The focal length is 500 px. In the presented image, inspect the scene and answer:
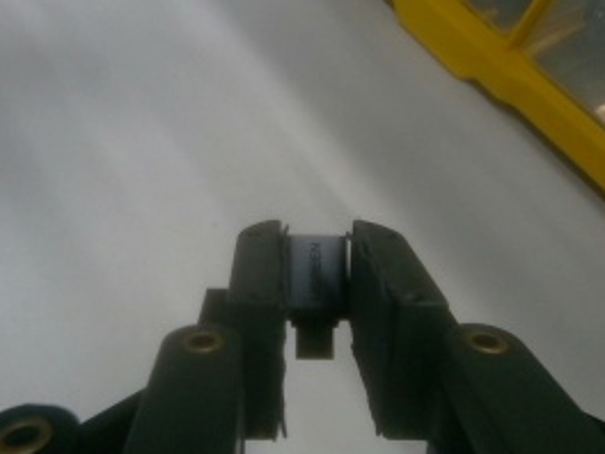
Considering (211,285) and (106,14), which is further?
(106,14)

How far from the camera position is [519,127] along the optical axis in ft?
0.852

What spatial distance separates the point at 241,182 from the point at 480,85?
142 millimetres

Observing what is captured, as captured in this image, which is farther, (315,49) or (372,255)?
(315,49)

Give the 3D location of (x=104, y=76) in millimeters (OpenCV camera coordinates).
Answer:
(-95, -72, 232)

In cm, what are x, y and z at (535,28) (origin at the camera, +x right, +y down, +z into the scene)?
(10.9, -9.3, 23.9)

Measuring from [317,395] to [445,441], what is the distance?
114mm

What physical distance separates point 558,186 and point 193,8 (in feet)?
0.677

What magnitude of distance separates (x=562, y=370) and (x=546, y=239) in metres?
0.059

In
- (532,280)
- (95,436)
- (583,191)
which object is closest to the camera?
(95,436)

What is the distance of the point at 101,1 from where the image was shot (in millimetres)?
256

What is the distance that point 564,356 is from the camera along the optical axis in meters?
0.202

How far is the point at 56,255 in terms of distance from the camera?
0.186 meters

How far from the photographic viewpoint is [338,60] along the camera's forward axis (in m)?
0.263

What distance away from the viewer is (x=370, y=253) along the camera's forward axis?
86 millimetres

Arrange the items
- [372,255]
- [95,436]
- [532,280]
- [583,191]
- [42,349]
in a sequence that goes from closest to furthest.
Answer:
[95,436] < [372,255] < [42,349] < [532,280] < [583,191]

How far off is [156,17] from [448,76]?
0.515 ft

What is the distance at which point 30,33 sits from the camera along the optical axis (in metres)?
0.238

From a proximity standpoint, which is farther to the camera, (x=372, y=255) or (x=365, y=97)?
(x=365, y=97)

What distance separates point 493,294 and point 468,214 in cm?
3.8

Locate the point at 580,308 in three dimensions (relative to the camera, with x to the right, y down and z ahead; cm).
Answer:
(11.6, 3.4, 21.4)

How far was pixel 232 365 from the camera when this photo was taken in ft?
0.207

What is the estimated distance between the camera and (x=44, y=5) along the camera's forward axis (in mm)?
248
